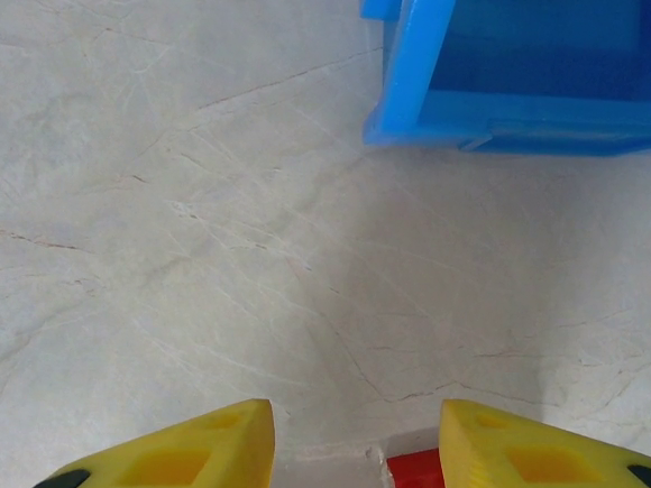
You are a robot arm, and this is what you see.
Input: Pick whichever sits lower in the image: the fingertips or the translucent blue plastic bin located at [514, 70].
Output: The fingertips are lower in the image.
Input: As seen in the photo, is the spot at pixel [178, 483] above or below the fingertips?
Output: The spot at pixel [178, 483] appears below the fingertips in the photo.
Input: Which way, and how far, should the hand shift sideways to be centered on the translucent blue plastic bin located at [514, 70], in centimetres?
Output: My estimate is 7.6 cm to the right.
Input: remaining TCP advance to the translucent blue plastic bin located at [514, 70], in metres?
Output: Something like 0.157 m.
